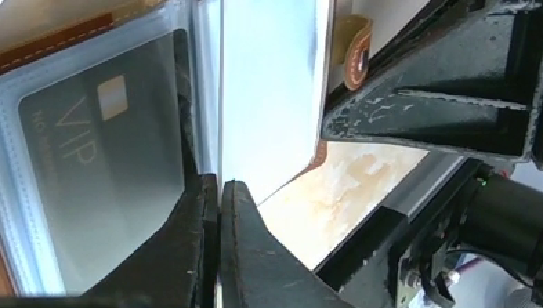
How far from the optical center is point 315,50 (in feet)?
0.72

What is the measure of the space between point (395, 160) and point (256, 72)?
17.7cm

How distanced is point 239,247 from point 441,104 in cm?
16.5

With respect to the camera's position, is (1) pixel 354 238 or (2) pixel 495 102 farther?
(1) pixel 354 238

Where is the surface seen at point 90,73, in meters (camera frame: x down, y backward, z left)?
(-0.020, -0.144, 0.045)

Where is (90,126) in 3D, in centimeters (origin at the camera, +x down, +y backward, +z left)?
(-0.7, -14.9, 4.6)

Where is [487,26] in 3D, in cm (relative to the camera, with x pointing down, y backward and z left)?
(-4.7, -22.2, -7.8)

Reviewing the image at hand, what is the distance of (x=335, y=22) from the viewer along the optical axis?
0.24m

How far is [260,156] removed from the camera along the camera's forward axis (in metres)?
0.22

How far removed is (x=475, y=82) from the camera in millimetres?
236

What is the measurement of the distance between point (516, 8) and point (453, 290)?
320 mm

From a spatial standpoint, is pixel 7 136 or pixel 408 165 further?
pixel 408 165

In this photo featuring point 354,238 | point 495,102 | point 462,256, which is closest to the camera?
point 495,102

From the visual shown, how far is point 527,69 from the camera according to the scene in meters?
0.23

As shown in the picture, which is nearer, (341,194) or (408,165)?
(341,194)

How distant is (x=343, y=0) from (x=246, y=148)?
0.08 m

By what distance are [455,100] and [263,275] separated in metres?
0.17

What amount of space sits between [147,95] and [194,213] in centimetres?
5.6

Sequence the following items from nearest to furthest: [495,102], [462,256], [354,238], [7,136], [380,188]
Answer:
[7,136]
[495,102]
[380,188]
[354,238]
[462,256]

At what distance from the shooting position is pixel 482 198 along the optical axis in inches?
17.16

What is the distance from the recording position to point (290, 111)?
0.728 feet

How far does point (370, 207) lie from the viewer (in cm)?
35.2

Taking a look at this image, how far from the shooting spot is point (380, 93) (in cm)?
24.0
